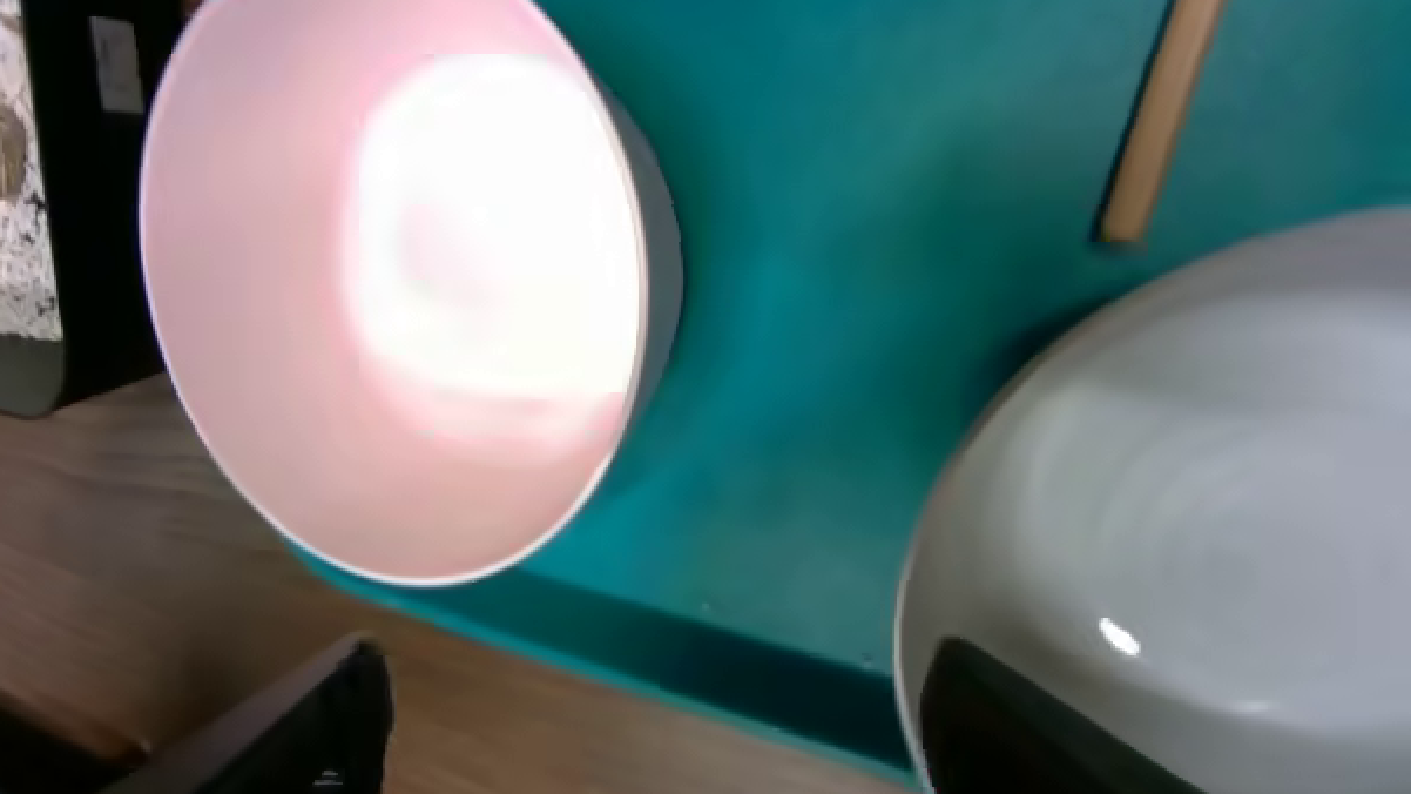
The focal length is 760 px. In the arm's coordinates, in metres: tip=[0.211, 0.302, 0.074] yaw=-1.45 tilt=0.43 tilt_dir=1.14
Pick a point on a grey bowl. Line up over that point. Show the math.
Grey bowl: at (1179, 520)
Where the gripper would land: (788, 483)
Offset right in the image ≈ 0.073 m
Offset up in the image ≈ 0.003 m
Image right, in the arm's axes = (cos(yaw), sin(yaw)) = (cos(-1.45), sin(-1.45)) = (0.121, -0.993)
Image up, in the arm's axes = (-sin(yaw), cos(yaw)) = (0.993, 0.121)
Move = offset right × image right + offset up × image up = 0.073 × (0.121, -0.993) + 0.003 × (0.993, 0.121) = (0.012, -0.072) m
Goal = tip + move = (0.211, 0.302) + (0.012, -0.072) = (0.223, 0.230) m
Length of the move = √(0.012² + (-0.072)²) = 0.073 m
Lined up before moving (within 0.02 m)? 0.073 ≥ 0.02, so no
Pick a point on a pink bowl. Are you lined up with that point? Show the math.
Pink bowl: at (400, 285)
Where the gripper would land: (788, 483)
Offset right in the image ≈ -0.101 m
Offset up in the image ≈ 0.041 m
Image right, in the arm's axes = (cos(yaw), sin(yaw)) = (cos(-1.45), sin(-1.45)) = (0.121, -0.993)
Image up, in the arm's axes = (-sin(yaw), cos(yaw)) = (0.993, 0.121)
Move = offset right × image right + offset up × image up = -0.101 × (0.121, -0.993) + 0.041 × (0.993, 0.121) = (0.028, 0.105) m
Goal = tip + move = (0.211, 0.302) + (0.028, 0.105) = (0.239, 0.407) m
Length of the move = √(0.028² + 0.105²) = 0.109 m
Lined up (within 0.02 m)? 0.109 ≥ 0.02, so no
